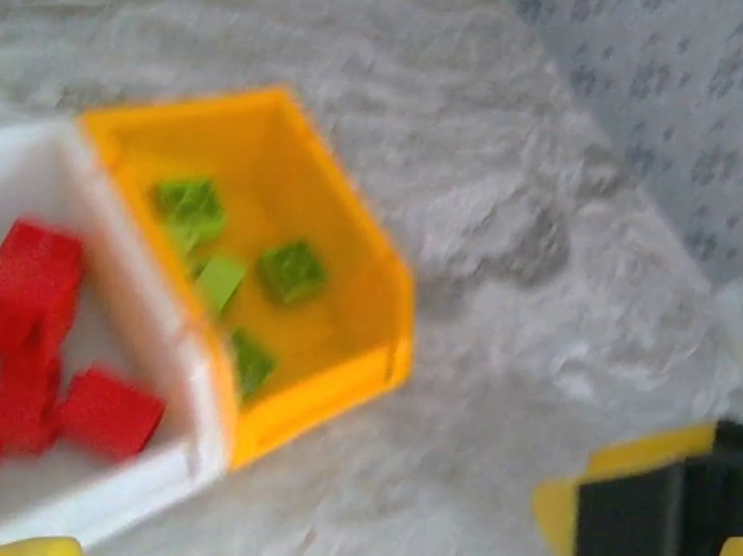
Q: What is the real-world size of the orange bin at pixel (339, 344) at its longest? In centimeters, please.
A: 18.1
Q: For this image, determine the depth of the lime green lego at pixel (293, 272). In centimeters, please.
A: 37.9
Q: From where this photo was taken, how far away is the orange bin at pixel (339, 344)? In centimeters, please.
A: 39.0
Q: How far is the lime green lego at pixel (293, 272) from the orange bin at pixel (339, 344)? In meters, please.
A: 0.052
